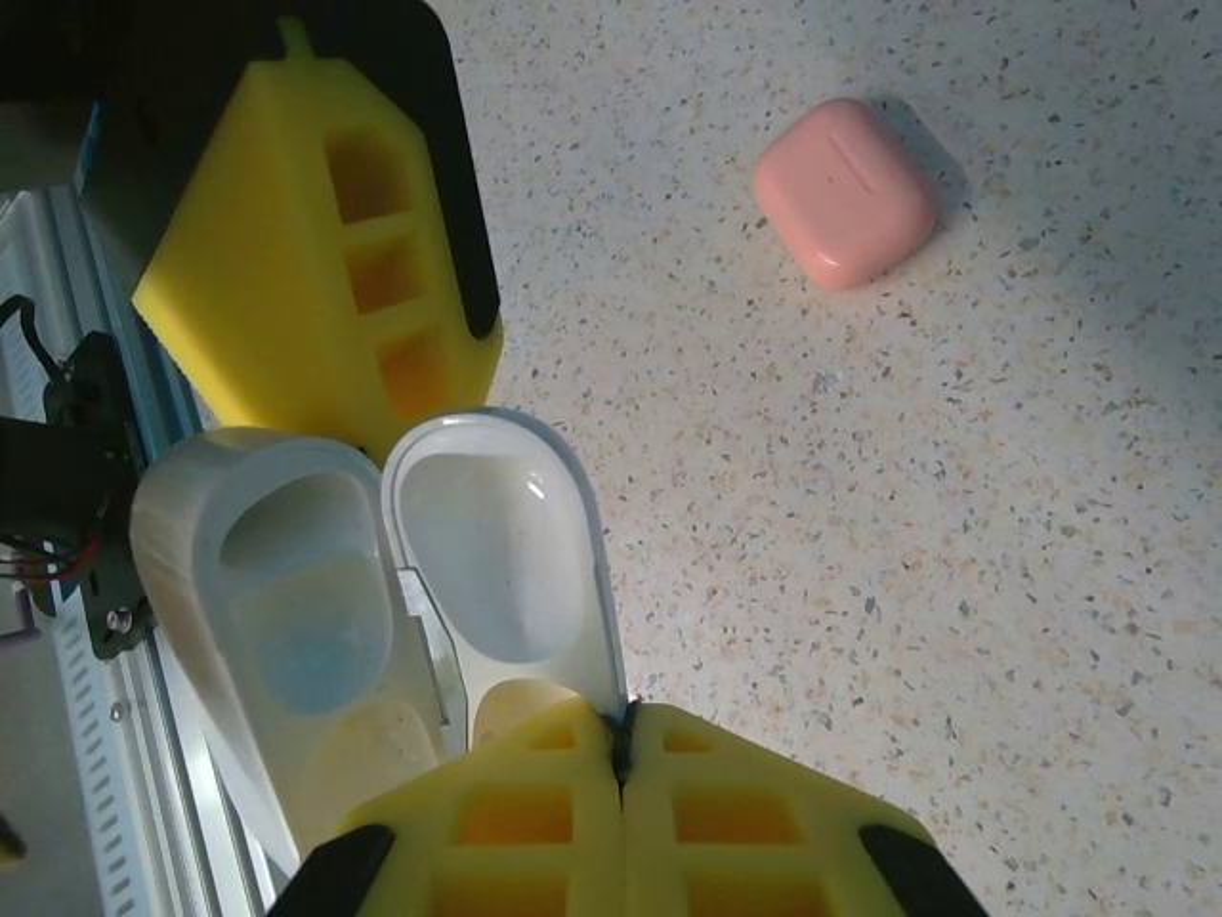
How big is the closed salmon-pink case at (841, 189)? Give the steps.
True size ≈ 5.8 cm
Edges: (795, 123), (894, 266)
Apparent size = √((894 − 795)² + (266 − 123)²) = 174 px
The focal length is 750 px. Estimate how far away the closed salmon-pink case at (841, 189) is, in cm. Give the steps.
Depth = focal length × true size / apparent size = 750 × 5.8 / 174 = 25.0 cm
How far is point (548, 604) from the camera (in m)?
0.079
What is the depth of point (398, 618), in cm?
9.1
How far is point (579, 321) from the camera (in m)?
0.297
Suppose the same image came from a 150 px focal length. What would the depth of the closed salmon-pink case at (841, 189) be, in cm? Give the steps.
Depth = focal length × true size / apparent size = 150 × 5.8 / 174 = 5.0 cm
